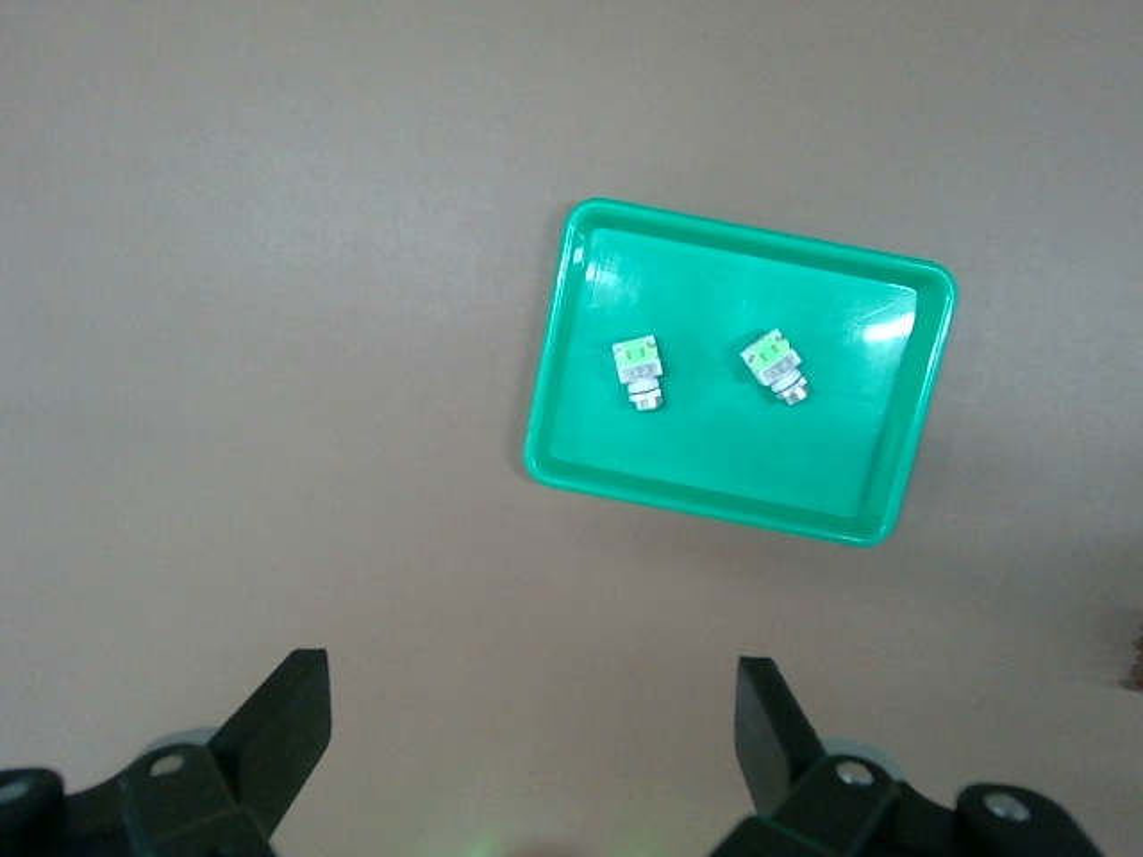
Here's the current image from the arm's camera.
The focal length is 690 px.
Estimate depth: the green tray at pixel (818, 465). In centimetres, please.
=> It's 63.2 cm away.
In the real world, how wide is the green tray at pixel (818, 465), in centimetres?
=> Best guess: 33.5 cm.
